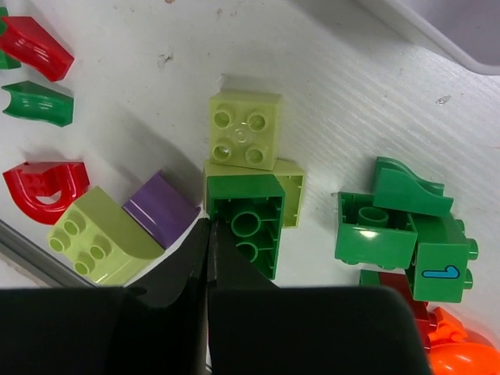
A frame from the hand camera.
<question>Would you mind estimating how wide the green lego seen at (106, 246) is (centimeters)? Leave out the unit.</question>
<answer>4.4</answer>
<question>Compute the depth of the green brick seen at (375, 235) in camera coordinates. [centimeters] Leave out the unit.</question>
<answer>14.6</answer>
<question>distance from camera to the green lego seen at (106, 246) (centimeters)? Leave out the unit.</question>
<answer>15.6</answer>
